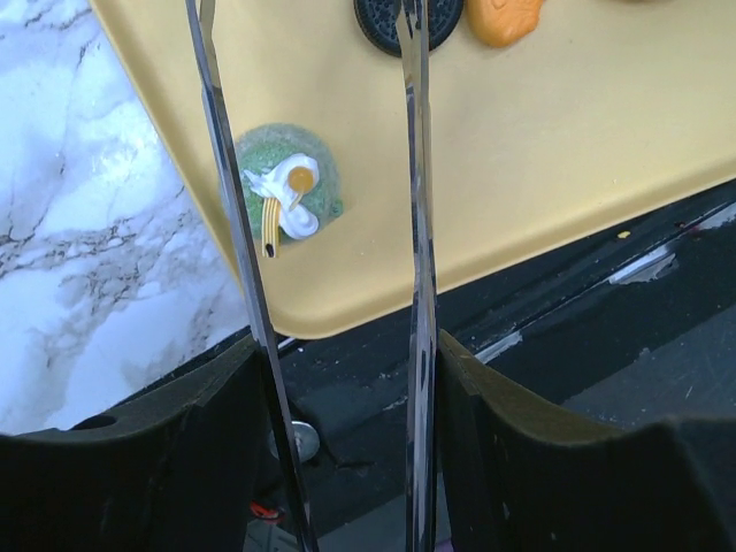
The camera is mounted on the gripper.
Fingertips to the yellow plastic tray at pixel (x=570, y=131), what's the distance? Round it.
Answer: Measured at the fingertips, my distance to the yellow plastic tray at pixel (x=570, y=131) is 16 cm.
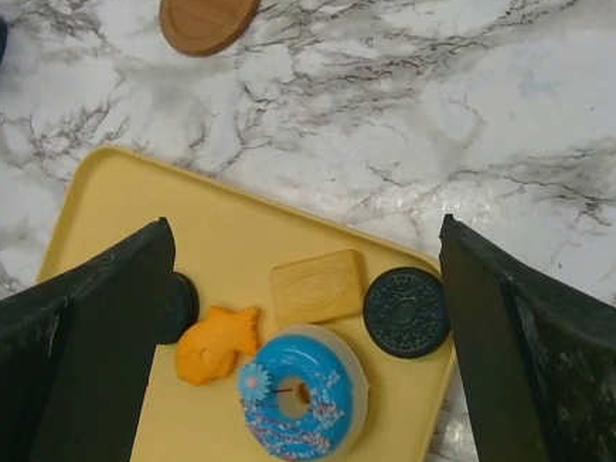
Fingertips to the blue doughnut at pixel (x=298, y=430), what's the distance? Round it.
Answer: Measured at the fingertips, my distance to the blue doughnut at pixel (x=298, y=430) is 17 cm.
